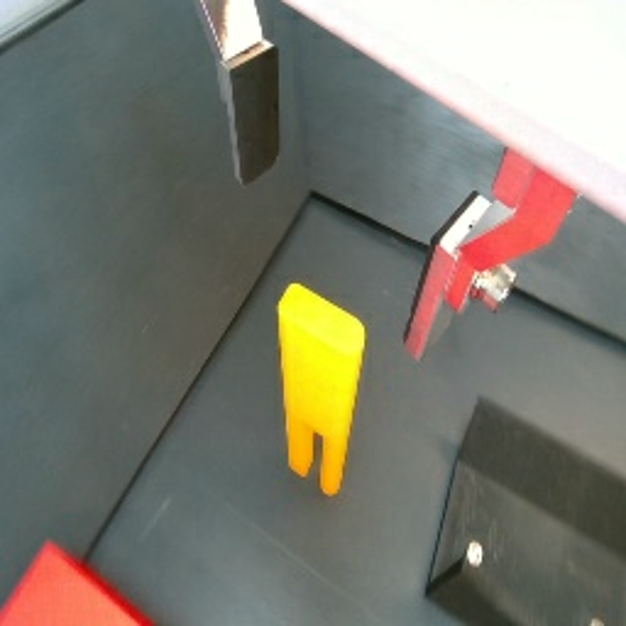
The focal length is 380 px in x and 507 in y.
Input: Please compare the point at (431, 333) and the point at (69, 328) and say which is nearer to the camera.
(A) the point at (431, 333)
(B) the point at (69, 328)
Output: A
Input: Is it the point at (451, 407) or the point at (81, 226) that's farther from the camera?
(A) the point at (81, 226)
(B) the point at (451, 407)
Output: B
Input: What distance separates the point at (451, 407) from the point at (69, 328)?
(A) 504 mm
(B) 1540 mm
(C) 289 mm
(D) 882 mm
Output: C
